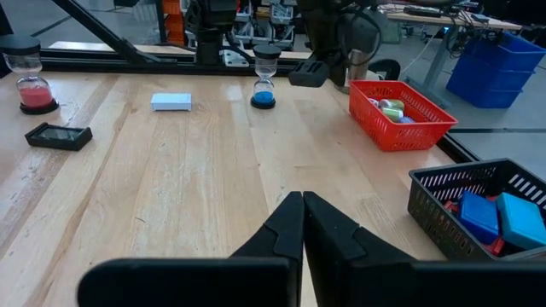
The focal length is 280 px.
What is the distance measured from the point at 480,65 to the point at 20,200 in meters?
3.373

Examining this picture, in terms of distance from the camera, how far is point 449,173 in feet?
1.038

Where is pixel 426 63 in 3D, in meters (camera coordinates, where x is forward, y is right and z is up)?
(3.462, 1.918, 1.156)

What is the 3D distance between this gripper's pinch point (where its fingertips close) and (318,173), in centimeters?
26.1

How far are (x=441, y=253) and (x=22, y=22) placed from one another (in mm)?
4183

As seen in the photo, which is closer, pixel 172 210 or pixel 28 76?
pixel 172 210

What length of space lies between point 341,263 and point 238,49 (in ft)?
1.978

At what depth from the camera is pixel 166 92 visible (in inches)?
19.75

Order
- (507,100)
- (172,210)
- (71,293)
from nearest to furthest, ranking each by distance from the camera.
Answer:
(71,293) → (172,210) → (507,100)

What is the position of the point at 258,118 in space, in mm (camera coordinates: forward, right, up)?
(463, -27, 62)

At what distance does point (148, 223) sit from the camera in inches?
10.80

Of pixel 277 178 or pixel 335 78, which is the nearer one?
pixel 277 178

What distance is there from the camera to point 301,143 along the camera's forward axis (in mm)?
416

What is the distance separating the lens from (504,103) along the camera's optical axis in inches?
107.25

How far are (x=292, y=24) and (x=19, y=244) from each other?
84.03 inches

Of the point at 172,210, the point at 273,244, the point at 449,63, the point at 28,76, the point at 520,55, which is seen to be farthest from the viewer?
the point at 449,63

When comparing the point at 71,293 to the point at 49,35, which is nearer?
the point at 71,293

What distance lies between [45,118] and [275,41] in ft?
6.265

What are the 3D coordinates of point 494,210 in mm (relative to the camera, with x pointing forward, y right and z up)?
(297, 239, -60)

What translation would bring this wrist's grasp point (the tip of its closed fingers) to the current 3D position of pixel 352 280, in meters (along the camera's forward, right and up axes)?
(-0.054, 0.005, -0.007)

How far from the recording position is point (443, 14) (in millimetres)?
2175

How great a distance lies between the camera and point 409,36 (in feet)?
14.387

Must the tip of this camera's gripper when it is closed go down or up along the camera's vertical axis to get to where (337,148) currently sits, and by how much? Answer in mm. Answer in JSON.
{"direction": "up", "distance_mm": 28}

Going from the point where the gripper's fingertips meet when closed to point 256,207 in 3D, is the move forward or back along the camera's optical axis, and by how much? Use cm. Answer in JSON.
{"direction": "forward", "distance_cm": 19.7}

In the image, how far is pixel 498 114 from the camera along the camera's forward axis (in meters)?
2.630

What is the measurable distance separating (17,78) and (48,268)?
44.2 centimetres

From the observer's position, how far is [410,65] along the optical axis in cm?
330.9
